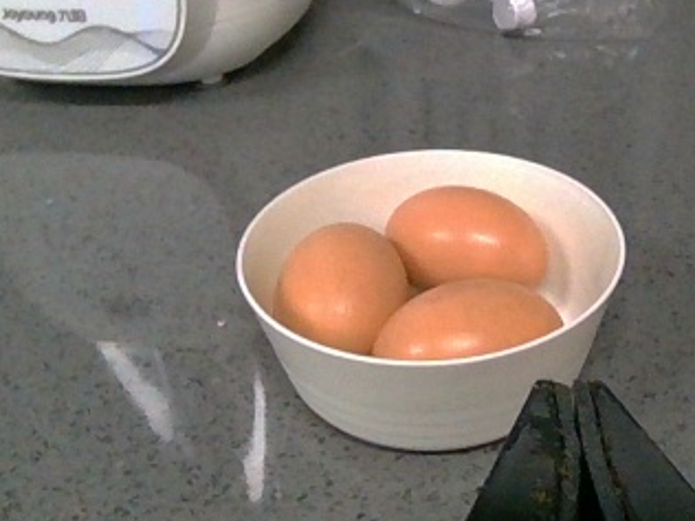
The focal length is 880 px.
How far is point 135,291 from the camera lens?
347 millimetres

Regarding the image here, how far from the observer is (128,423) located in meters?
0.28

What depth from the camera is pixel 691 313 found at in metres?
0.30

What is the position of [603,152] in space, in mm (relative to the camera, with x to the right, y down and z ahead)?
(124, -52, 412)

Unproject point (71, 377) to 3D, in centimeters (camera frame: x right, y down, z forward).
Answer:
(-9.0, 3.8, 30.7)

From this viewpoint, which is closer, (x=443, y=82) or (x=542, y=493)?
(x=542, y=493)

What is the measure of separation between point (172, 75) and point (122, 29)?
0.127 feet

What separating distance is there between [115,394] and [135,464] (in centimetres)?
3.4

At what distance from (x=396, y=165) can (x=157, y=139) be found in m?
0.19

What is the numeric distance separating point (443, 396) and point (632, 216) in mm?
167

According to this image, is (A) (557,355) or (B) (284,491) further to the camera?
(B) (284,491)

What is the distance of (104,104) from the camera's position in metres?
0.51

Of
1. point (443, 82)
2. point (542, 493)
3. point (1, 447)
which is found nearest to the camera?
point (542, 493)

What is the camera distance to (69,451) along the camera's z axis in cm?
27.7

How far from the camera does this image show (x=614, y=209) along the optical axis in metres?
0.36

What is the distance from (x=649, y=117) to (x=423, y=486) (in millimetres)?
270

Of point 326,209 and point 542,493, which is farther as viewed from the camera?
point 326,209

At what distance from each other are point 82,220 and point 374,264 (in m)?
0.18

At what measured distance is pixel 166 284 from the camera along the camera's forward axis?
1.140 ft

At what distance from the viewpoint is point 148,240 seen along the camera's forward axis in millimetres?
377

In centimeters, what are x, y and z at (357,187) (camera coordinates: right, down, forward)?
(0.4, -2.6, 31.2)

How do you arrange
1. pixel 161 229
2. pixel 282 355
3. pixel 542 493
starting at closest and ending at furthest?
pixel 542 493 → pixel 282 355 → pixel 161 229

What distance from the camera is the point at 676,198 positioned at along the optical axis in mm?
367
